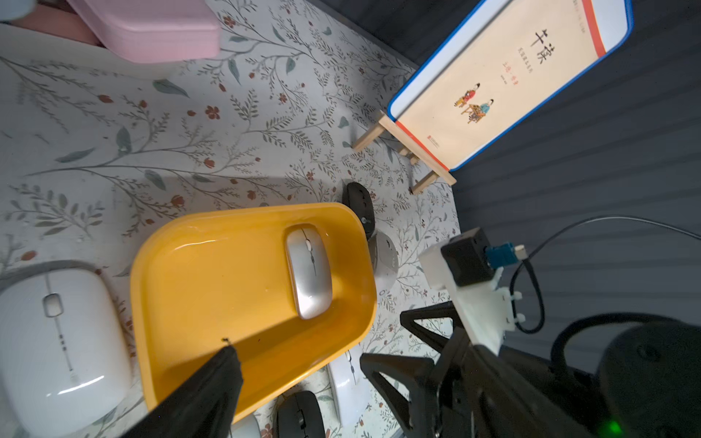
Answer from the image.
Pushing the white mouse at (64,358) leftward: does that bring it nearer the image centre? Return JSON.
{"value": "no"}

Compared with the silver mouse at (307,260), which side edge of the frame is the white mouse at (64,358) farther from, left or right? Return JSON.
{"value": "right"}

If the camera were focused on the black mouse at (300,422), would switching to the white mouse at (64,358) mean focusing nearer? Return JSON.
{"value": "yes"}

